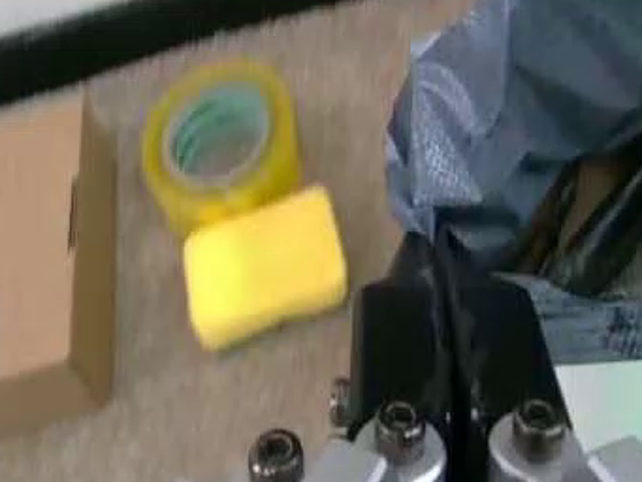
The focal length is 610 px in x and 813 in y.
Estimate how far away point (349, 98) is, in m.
0.537
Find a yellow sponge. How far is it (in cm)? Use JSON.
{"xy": [264, 266], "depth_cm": 43.6}
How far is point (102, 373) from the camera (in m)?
0.426
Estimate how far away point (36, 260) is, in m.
0.419
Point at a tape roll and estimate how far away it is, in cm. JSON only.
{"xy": [219, 138], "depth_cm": 51.0}
